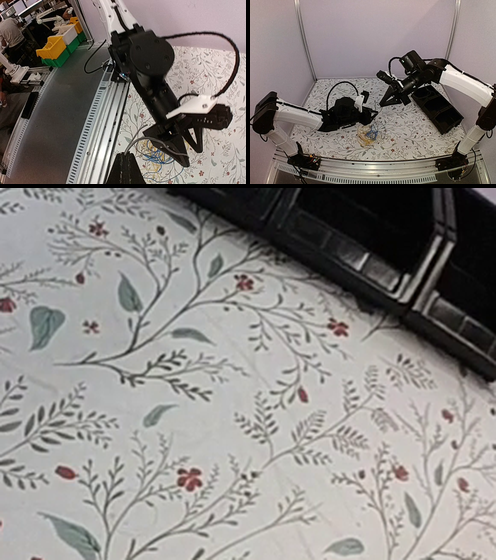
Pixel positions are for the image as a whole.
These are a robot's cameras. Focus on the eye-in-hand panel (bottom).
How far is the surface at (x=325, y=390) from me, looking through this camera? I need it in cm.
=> 37.2
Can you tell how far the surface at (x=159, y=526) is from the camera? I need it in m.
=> 0.265
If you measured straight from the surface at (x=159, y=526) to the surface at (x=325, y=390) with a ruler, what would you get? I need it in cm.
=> 15.2
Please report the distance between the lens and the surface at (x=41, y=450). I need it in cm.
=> 26.0
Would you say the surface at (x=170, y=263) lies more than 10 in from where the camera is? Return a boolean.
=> True
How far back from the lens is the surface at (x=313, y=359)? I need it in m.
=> 0.384
